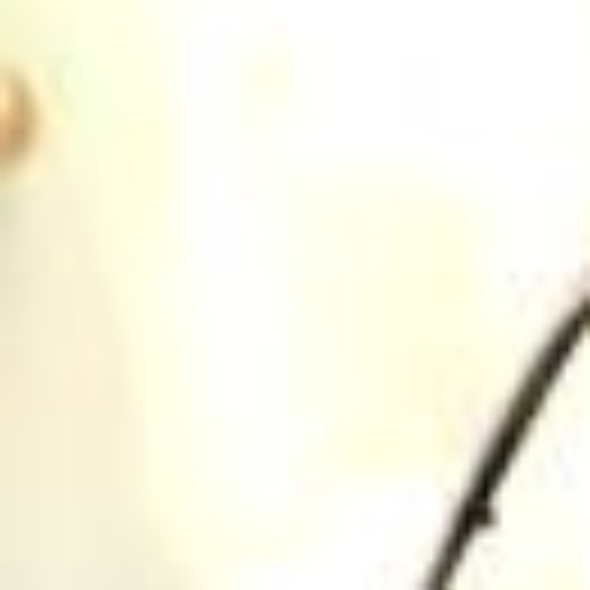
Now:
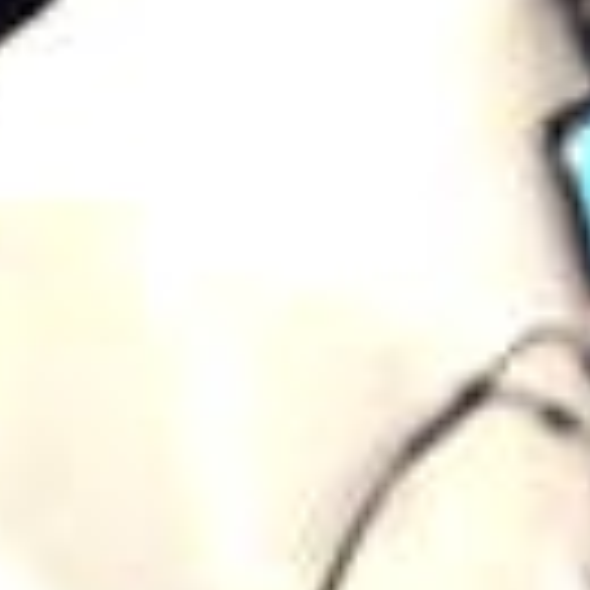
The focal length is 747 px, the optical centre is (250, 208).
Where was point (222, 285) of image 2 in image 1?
[424, 16]
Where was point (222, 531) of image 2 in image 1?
[421, 344]
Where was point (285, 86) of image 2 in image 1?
out of view
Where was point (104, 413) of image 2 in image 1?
[278, 164]
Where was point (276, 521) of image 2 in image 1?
[483, 336]
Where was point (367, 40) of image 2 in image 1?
out of view
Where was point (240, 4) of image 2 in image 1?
out of view
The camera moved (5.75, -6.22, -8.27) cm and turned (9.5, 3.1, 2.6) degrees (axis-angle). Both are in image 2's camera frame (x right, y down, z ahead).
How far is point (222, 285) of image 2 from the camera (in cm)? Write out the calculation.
Same point in image 1: (424, 16)
Lens distortion: too large to triangulate
Depth ≈ 34.3 cm
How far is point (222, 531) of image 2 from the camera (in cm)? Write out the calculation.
Same point in image 1: (421, 344)
Lens distortion: too large to triangulate
Depth ≈ 30.9 cm
